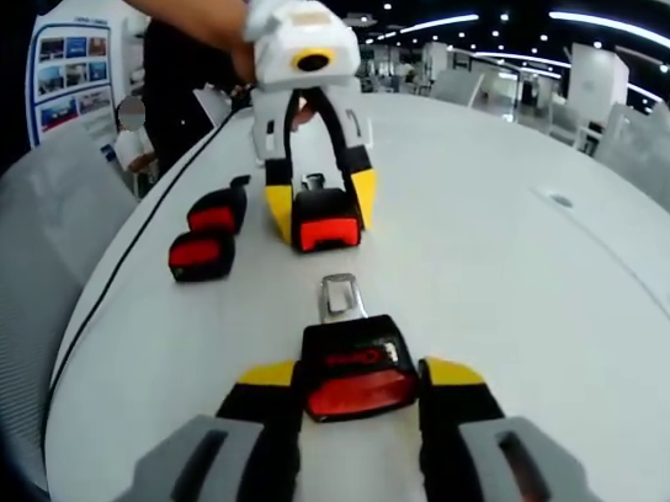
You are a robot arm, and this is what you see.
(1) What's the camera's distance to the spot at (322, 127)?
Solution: 56.7 cm.
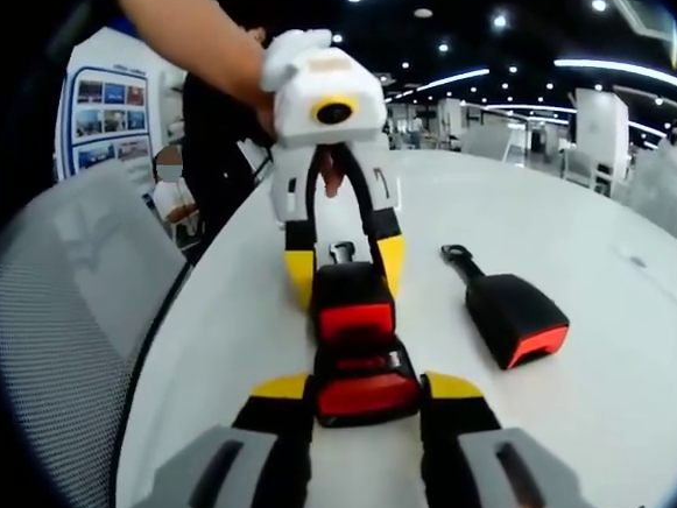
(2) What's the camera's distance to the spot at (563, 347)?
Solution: 10.6 cm.
